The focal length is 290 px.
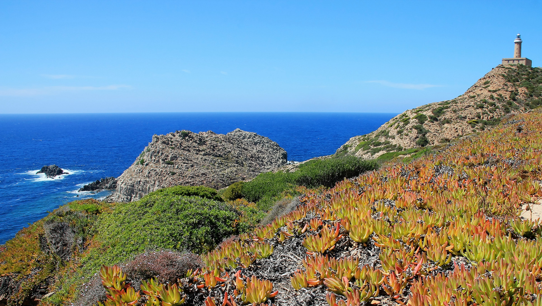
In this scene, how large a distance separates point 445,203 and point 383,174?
249cm

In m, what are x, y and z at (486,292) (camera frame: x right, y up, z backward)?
(1.80, -1.17, -2.45)

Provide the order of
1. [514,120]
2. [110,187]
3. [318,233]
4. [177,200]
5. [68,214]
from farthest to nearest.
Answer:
[110,187] → [514,120] → [68,214] → [177,200] → [318,233]

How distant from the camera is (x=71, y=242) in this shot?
9.56 meters

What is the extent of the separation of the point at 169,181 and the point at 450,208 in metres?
24.6

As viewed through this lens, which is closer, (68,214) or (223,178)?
(68,214)

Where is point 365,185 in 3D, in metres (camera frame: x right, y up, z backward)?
(2.02, -0.69, -6.30)

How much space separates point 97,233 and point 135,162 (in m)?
23.7

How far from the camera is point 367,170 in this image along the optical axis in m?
16.7

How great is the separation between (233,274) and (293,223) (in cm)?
134

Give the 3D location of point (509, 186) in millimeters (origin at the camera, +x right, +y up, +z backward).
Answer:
(4063, -563, -5004)

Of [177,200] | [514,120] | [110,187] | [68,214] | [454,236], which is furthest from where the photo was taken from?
[110,187]

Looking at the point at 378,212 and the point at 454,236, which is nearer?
the point at 454,236

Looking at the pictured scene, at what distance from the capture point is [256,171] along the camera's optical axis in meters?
34.4

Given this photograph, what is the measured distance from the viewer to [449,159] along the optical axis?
7355mm

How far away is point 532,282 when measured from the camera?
2.42 metres

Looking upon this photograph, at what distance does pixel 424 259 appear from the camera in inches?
125

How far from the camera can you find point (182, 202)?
8.88 meters

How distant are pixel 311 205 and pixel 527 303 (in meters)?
3.22

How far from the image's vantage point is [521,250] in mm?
2914

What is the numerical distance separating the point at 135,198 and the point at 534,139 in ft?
91.6

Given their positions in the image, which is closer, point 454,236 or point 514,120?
point 454,236

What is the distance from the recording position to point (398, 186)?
223 inches
